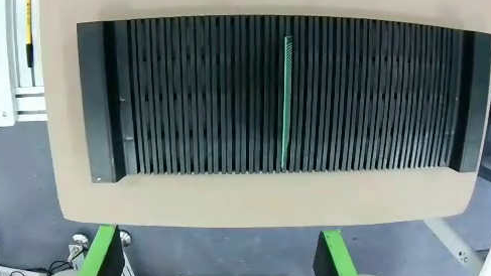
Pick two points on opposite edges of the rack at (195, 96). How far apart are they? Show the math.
True size ≈ 17.7 cm
Opposite edges: (283, 15), (288, 171)
Apparent size = √((288 − 283)² + (171 − 15)²) = 156 px
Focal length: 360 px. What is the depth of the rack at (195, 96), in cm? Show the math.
Distance = focal length × true size / apparent size = 360 × 17.7 / 156 = 40.8 cm
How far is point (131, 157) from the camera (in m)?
0.408
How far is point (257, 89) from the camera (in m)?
0.389
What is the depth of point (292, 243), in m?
1.512
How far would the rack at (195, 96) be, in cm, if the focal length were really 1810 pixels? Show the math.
Distance = focal length × true size / apparent size = 1810 × 17.7 / 156 = 205.4 cm
